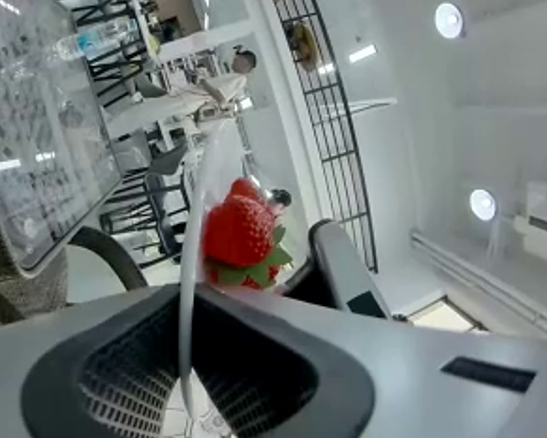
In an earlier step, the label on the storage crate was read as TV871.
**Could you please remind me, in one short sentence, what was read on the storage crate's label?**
The storage crate's label was read as TV871.

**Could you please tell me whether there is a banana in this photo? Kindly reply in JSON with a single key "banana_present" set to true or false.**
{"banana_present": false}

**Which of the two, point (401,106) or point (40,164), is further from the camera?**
point (401,106)

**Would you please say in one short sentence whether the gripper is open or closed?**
The gripper is closed on a thin white object.

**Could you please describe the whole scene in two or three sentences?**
The view appears turned on its side, showing a bright indoor room with white walls, ceiling lights, tables, chairs and a person in the background. In the foreground, dark gripper fingers hold a thin white object, with red strawberries with green leaves beside it.

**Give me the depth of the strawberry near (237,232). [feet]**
0.4

